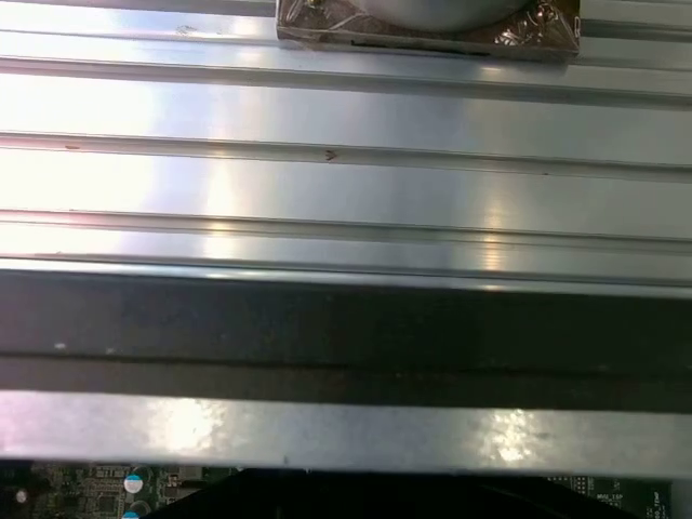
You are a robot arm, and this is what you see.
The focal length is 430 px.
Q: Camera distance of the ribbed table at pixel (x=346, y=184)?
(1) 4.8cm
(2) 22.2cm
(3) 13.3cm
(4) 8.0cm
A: 2
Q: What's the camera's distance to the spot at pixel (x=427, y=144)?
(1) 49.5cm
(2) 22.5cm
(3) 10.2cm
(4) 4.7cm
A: 2
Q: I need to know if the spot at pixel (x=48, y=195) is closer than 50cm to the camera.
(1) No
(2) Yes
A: 2
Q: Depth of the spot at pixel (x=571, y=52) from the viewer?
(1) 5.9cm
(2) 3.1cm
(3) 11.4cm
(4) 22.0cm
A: 4
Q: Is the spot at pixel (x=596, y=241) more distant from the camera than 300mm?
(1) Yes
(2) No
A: 2
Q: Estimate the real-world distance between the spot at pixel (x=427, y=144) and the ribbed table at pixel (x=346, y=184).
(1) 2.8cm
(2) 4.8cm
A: 2
